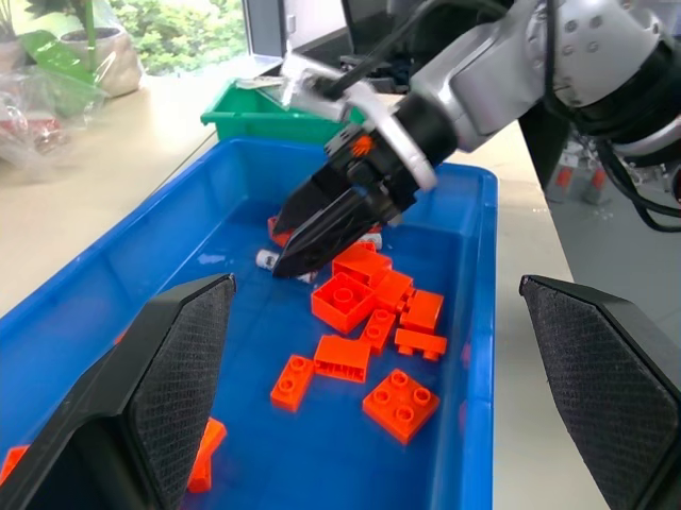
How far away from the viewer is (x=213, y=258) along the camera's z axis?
324 millimetres

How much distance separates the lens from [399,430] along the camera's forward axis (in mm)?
205

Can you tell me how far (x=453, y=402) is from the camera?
213 millimetres

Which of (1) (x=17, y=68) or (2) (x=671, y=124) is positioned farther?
(1) (x=17, y=68)

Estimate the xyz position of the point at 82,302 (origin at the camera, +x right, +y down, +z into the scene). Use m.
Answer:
(-0.147, 0.024, 0.240)

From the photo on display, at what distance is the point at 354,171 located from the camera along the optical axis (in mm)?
234

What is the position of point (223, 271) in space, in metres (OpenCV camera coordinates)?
(-0.085, 0.009, 0.313)

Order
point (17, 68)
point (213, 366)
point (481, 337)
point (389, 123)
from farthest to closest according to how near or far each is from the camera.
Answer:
1. point (17, 68)
2. point (389, 123)
3. point (481, 337)
4. point (213, 366)

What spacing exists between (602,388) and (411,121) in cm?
19.3

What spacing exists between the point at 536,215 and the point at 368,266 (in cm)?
18.9

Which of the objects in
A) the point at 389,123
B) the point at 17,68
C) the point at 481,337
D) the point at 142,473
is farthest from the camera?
the point at 17,68

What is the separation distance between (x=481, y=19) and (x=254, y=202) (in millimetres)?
236

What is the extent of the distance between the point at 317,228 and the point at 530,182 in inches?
10.74

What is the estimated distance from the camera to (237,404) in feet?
0.755

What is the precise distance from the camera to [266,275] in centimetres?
30.8

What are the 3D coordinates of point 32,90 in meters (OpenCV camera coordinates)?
(-0.343, -0.191, 0.466)

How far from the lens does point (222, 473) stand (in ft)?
0.662

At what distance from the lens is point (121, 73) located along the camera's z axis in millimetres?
631

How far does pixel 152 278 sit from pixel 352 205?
153 millimetres

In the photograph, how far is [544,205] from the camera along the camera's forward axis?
0.386 metres

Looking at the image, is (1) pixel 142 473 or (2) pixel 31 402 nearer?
(1) pixel 142 473

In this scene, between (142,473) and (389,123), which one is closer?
(142,473)

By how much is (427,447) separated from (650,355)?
0.163m
